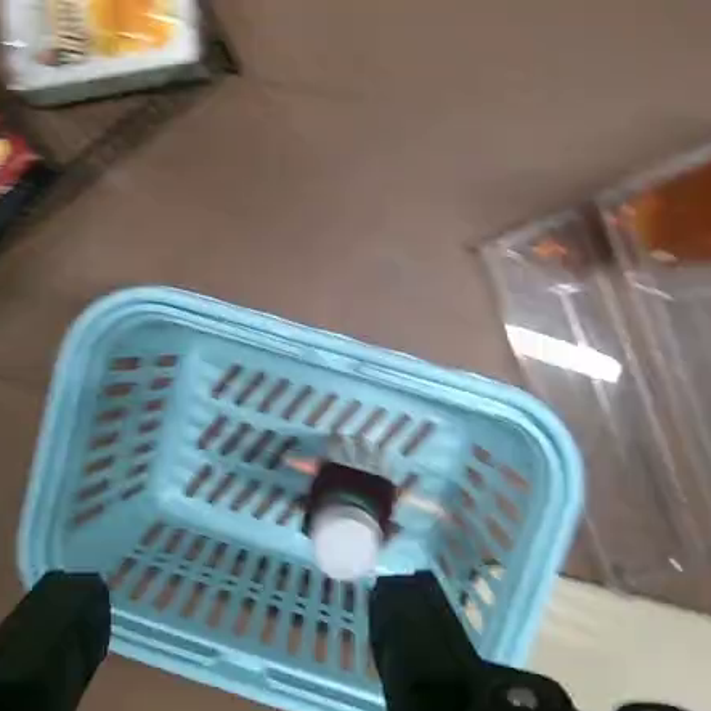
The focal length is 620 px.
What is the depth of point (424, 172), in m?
0.517
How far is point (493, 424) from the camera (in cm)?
45.6
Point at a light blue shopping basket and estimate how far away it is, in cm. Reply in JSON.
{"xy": [164, 310], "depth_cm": 37.5}
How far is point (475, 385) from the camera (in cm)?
35.4
